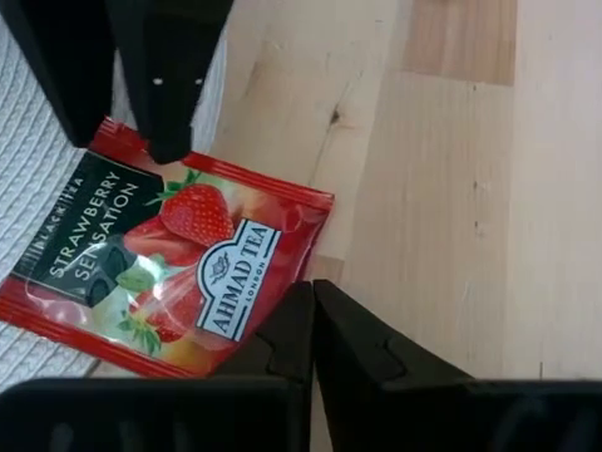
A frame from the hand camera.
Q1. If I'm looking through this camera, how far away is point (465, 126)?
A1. 13.9 centimetres

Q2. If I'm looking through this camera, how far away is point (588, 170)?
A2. 13.2 centimetres

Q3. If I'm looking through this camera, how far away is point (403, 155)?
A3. 13.6 centimetres

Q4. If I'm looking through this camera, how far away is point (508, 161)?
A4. 13.4 centimetres

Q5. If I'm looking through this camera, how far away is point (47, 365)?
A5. 10.7 centimetres

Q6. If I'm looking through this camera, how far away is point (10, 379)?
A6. 10.6 centimetres

